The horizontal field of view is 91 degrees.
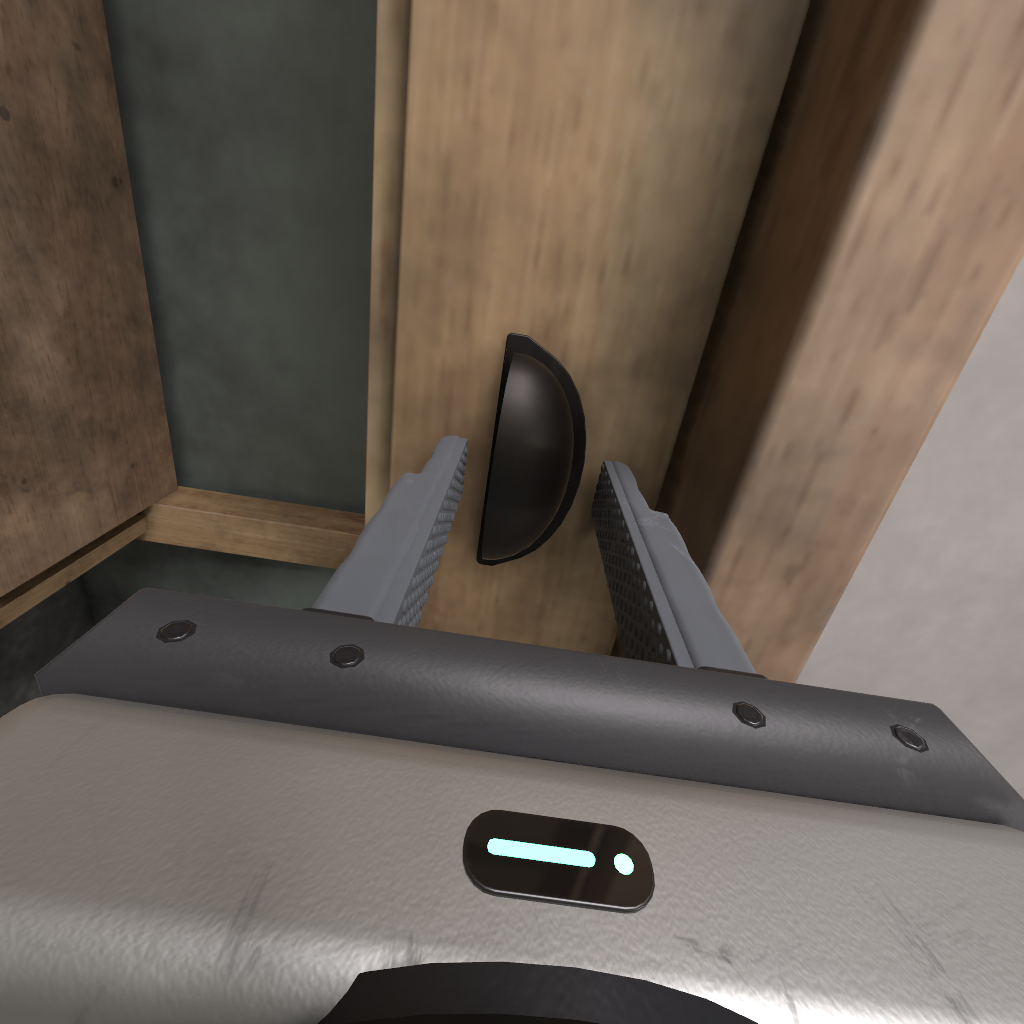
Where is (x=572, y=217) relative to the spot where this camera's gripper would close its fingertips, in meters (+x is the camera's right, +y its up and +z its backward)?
(0.013, 0.088, 0.033)

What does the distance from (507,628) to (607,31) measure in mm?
231

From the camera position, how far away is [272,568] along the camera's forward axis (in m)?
0.922

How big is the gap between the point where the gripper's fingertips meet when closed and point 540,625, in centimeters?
8.5

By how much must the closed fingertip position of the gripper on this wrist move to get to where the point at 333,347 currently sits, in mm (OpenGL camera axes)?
(-274, 230, -538)

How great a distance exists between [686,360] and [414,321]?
10.6 cm

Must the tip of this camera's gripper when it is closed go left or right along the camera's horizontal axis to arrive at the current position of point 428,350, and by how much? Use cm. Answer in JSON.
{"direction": "left", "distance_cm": 4.1}

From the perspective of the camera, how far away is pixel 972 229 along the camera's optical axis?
0.406 ft

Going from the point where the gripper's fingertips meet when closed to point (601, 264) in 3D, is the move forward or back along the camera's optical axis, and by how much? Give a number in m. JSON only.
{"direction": "back", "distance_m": 0.027}

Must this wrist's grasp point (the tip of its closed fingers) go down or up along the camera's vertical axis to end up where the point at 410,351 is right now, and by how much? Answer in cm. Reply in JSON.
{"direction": "up", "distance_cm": 4.8}

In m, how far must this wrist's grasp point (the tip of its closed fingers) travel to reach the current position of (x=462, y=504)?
0.036

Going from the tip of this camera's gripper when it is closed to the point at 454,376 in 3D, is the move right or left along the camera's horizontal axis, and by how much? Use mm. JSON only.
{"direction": "left", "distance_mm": 31}

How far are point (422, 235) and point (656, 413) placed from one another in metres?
0.111

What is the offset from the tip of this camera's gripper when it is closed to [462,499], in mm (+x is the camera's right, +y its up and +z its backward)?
(-30, -9, -16)

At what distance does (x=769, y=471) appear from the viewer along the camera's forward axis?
0.502 ft

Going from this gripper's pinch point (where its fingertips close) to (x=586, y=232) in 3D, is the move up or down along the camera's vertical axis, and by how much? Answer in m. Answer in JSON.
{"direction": "up", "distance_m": 0.084}

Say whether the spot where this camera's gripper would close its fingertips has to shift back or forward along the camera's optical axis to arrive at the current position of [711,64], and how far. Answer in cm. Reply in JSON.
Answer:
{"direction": "back", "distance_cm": 5.2}

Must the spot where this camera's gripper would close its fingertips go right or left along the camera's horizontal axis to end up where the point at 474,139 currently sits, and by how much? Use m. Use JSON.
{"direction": "left", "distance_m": 0.020}

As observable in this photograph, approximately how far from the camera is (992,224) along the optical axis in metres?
0.123

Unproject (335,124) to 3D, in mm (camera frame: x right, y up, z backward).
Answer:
(-221, 486, -628)
